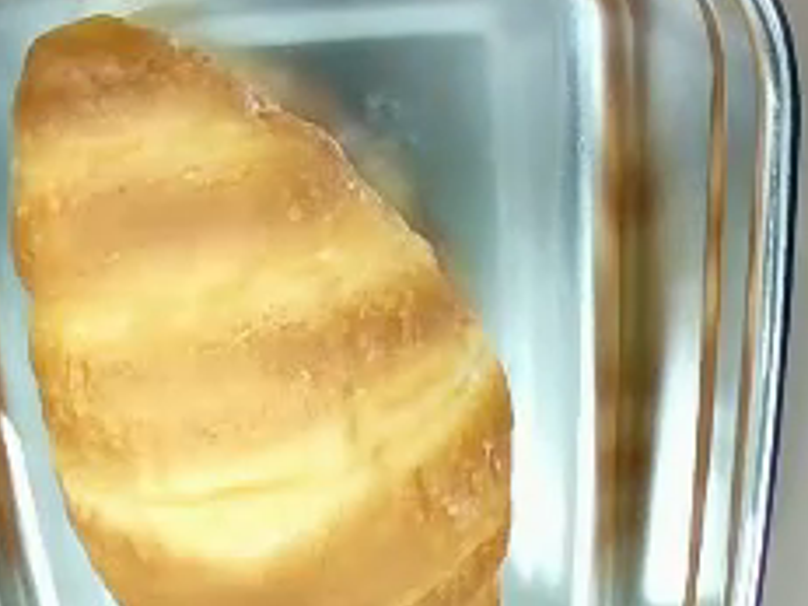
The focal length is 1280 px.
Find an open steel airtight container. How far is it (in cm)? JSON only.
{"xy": [736, 222], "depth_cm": 15.7}
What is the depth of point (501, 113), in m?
0.196
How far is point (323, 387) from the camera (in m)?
0.169
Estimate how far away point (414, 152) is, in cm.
20.0
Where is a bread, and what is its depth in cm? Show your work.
Pixel: (264, 450)
Edge pixels: (49, 456), (502, 366)
Size in the image = √((502 − 49)² + (456 − 366)²) = 462 px
Real size ≈ 6.7 cm
Depth = focal length × real size / size in the image = 1280 × 6.7 / 462 = 18.6 cm
